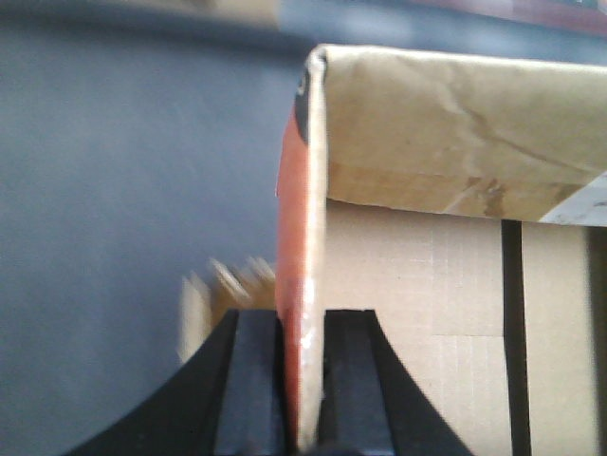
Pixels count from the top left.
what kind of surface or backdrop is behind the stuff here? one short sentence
A plain, blurry blue-grey surface.
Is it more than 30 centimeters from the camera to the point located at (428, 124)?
No.
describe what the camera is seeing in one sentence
A close-up of a tan cardboard item with an orange-red edge, with dark gripper parts at the bottom and a blurry blue-grey background.
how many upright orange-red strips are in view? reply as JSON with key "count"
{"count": 1}
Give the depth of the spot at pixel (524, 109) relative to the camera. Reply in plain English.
Somewhere near 14.4 centimeters.
